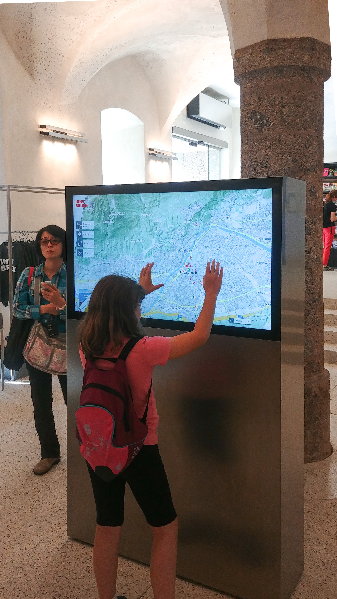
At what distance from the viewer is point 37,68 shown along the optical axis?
695 centimetres

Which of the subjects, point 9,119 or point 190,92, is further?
point 190,92

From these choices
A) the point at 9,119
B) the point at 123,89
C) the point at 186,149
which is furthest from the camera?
the point at 186,149

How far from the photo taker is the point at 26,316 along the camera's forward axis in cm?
294

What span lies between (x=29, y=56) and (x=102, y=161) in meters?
2.62

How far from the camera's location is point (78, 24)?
271 inches

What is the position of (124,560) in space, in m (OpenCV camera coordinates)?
(-0.19, 1.15, 2.20)

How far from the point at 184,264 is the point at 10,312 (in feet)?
10.7

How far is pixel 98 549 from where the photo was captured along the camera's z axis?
1.65m

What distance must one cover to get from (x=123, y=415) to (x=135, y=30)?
761 centimetres

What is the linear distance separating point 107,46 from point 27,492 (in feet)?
22.3

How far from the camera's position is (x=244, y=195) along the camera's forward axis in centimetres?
172

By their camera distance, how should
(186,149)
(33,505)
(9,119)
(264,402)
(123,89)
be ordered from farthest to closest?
(186,149) → (123,89) → (9,119) → (33,505) → (264,402)

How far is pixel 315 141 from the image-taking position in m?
3.02

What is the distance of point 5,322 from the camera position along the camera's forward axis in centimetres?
684

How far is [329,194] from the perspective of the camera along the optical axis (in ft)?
31.2

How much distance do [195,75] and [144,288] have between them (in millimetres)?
8828

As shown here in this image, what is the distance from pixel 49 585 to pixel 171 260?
1415 mm

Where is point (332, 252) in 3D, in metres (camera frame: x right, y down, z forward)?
(3.90, -1.13, 11.92)

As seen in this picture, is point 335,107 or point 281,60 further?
point 335,107

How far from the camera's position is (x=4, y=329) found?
6.89m

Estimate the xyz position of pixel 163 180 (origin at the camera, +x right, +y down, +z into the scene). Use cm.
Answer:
(-12, -259, 1087)

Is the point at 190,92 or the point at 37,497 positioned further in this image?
the point at 190,92
